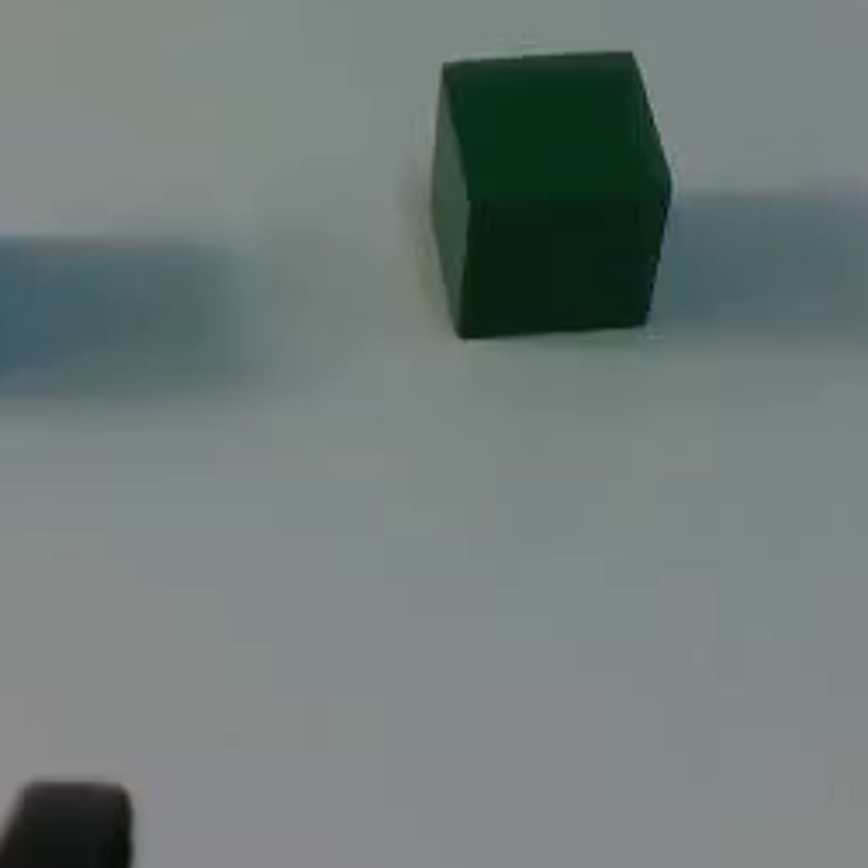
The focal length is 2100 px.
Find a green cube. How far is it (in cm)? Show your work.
Position in the image: (548, 191)
Edge pixels: (542, 58), (560, 330)
Apparent size = √((560 - 542)² + (330 - 58)²) = 273 px
Physical size ≈ 6.8 cm
Distance from the camera = focal length × physical size / apparent size = 2100 × 6.8 / 273 = 52.3 cm
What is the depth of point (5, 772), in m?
0.450
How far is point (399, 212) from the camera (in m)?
0.560
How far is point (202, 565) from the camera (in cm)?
48.6
